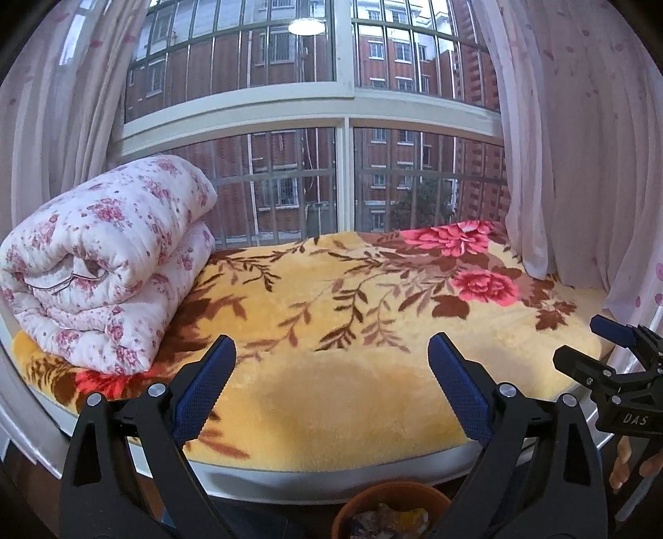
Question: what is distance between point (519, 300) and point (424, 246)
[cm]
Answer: Around 36.4 centimeters.

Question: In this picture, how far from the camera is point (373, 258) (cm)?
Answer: Maybe 72.0 centimeters.

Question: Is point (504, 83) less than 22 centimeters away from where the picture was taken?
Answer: Nope.

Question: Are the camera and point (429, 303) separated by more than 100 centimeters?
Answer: Nope.

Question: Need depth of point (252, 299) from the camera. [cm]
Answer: I'd estimate 52.1 centimeters.

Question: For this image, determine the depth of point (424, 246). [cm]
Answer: Roughly 79.6 centimeters from the viewpoint.

